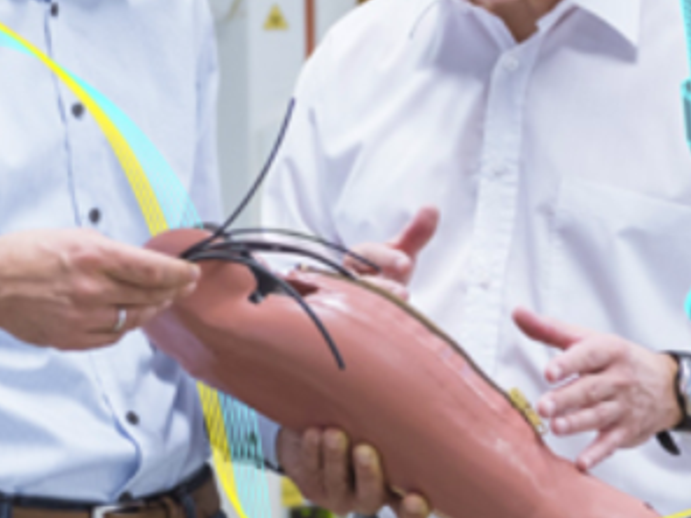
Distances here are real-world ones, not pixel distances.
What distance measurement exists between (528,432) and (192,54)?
57 cm

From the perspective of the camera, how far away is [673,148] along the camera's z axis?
1660mm

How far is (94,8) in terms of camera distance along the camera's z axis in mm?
1692

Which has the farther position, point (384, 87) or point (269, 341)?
point (384, 87)

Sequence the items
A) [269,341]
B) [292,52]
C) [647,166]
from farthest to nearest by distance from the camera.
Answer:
[292,52] > [647,166] > [269,341]

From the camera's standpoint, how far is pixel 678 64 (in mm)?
1677

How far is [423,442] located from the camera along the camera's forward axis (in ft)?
4.68

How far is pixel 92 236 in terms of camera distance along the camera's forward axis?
1.33m

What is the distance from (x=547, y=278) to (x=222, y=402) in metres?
0.32

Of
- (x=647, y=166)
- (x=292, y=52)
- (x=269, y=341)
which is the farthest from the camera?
(x=292, y=52)

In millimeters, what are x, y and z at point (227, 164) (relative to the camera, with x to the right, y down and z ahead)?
(-213, -171, 3286)

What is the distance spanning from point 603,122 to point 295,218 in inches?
13.4

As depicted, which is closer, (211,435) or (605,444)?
(605,444)

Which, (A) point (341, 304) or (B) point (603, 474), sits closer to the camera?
(A) point (341, 304)

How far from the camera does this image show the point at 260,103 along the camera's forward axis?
10.4ft

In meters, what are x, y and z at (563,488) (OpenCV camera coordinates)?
(0.17, 0.18, 1.44)

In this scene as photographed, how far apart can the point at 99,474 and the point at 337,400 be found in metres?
0.30

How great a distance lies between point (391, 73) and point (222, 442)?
1.30ft

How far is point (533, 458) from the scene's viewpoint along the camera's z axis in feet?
4.71

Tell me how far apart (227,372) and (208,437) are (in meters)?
0.30

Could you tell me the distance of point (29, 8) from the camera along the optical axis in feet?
5.36

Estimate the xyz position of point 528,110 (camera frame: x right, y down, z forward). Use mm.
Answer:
(173, -140, 1703)

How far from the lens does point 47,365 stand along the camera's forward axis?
1.62 meters
